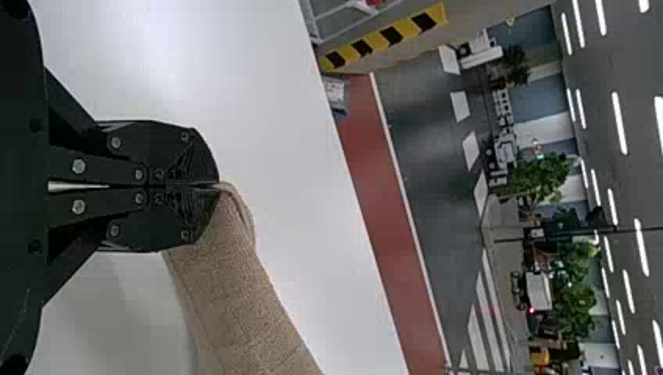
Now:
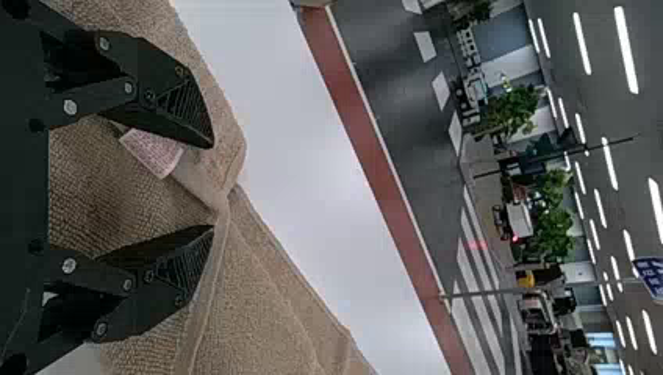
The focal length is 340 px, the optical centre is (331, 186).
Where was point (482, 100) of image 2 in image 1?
[511, 163]
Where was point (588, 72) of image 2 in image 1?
[624, 152]
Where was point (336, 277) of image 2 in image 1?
out of view
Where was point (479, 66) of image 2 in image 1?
[511, 126]
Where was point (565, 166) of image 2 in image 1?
[593, 239]
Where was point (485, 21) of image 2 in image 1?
[522, 84]
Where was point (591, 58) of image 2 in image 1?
[628, 140]
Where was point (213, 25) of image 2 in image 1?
[298, 235]
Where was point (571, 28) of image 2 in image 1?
[609, 105]
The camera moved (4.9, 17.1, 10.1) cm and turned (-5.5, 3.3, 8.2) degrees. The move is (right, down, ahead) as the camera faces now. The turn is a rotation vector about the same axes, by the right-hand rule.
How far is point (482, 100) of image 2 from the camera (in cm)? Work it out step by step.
In image 1: (511, 163)
Lens distortion: small
Without the rotation = (511, 163) rotated by (5.5, -3.3, -8.2) degrees = (482, 107)
Shift in y = 107 - 100 = 7 px, too small to triangulate
Estimated depth ≈ 864.2 cm
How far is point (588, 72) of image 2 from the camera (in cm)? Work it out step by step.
In image 1: (624, 152)
Lens distortion: small
Without the rotation = (624, 152) rotated by (5.5, -3.3, -8.2) degrees = (587, 82)
Shift in y = 82 - 72 = 10 px
Pixels from centre = 82 - 186 = -104 px
Depth = (focal length × move down - pixels from centre × move ahead) / shift = (340 × 17.1 - (-104) × 10.1) / 10 = (5814 - (-1050.4)) / 10 = 6864.4 / 10 = 686.4 cm
